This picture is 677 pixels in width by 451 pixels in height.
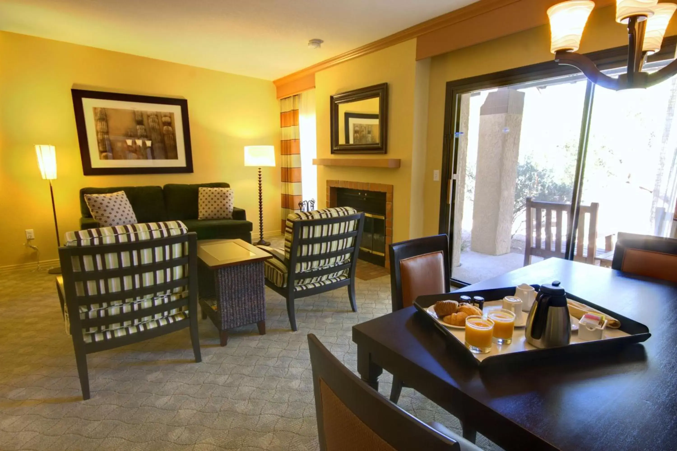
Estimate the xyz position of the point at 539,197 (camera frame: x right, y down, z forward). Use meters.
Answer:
(1.77, -0.25, 2.88)

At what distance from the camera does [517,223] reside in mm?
3131

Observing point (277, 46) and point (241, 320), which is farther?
point (277, 46)

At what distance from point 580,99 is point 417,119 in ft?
4.47

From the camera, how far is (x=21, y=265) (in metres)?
3.84

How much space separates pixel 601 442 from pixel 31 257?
207 inches

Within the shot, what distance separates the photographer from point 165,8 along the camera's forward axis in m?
2.83

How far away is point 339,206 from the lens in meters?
4.64

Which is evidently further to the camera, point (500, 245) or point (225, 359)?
point (500, 245)

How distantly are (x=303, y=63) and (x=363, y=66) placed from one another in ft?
3.41

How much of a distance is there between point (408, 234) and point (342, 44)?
2.23 metres

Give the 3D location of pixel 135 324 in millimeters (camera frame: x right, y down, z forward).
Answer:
(-1159, 567, 1876)

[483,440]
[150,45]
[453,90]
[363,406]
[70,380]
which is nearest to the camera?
[363,406]

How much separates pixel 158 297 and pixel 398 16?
296cm

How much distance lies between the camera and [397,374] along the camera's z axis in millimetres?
946

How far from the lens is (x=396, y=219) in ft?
12.1

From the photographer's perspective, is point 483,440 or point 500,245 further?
point 500,245

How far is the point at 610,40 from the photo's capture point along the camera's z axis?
2221mm

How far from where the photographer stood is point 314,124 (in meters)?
4.96

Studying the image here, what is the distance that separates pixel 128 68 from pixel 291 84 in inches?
84.8

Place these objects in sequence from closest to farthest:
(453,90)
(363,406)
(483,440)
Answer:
(363,406), (483,440), (453,90)

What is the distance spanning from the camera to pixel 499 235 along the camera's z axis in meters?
3.38

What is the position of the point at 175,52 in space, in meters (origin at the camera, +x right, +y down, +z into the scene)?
(-2.02, -2.14, 4.05)
